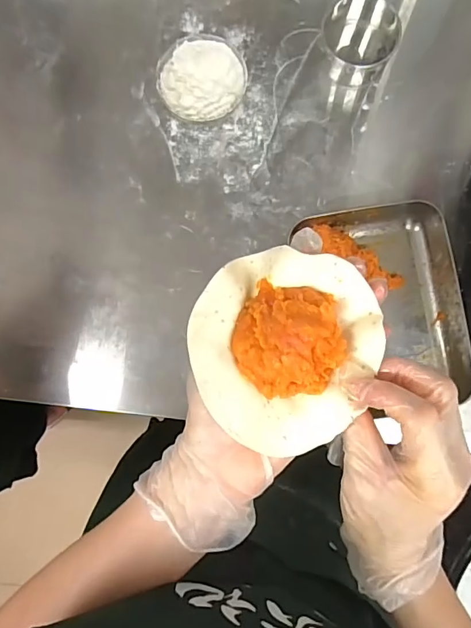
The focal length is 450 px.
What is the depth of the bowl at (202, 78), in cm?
59.2
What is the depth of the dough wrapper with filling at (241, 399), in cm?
27.5
